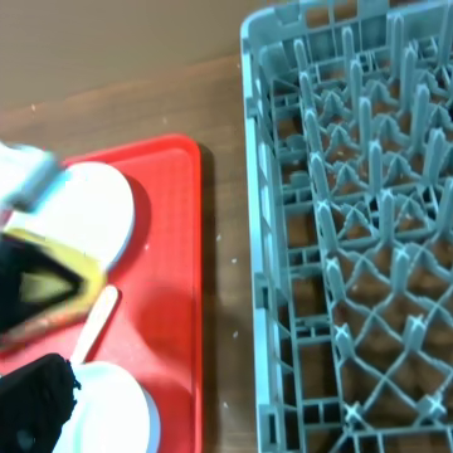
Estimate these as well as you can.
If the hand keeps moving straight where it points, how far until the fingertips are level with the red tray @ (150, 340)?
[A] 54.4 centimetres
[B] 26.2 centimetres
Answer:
[B] 26.2 centimetres
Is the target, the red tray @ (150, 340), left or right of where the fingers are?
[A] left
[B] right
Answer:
[A] left
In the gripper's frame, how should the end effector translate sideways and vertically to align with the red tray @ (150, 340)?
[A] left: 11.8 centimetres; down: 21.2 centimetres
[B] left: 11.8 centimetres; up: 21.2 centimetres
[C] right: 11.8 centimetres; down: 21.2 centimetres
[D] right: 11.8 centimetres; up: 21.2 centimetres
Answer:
[A] left: 11.8 centimetres; down: 21.2 centimetres
